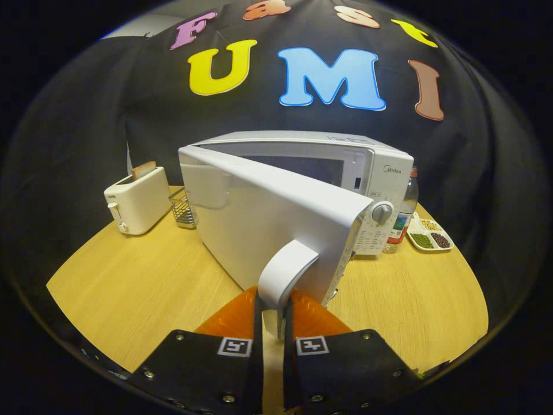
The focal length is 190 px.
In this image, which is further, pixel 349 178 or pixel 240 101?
pixel 240 101

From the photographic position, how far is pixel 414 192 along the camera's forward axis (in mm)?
296

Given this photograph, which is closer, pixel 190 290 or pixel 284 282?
pixel 284 282

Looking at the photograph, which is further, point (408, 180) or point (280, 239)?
point (408, 180)

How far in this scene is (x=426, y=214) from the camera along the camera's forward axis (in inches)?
19.46

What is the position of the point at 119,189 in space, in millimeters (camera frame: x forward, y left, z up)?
(386, 433, 62)

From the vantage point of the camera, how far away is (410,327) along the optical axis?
0.186 metres

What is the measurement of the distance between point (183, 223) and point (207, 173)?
1.140 ft

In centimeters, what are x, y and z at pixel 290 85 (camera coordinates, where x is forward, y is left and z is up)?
(51.8, -4.8, 48.1)

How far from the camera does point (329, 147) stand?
0.269m

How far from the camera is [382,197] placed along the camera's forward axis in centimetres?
27.9

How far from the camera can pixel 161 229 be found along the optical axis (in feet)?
1.588

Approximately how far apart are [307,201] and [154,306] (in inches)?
13.88

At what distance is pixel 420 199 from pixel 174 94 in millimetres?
1149

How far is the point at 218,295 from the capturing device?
0.938 ft

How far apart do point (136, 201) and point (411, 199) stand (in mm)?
665

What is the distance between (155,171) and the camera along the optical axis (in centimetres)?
51.6

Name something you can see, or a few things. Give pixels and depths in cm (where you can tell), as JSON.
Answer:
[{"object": "small wire basket", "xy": [181, 207]}, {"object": "plastic bottle", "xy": [405, 214], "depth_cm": 31.5}, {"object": "white toaster", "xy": [137, 200], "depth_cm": 43.0}, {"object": "light wooden table", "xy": [142, 282], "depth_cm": 29.8}, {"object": "microwave", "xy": [361, 165], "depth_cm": 26.9}, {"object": "little divided tray", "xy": [431, 236], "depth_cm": 37.7}]
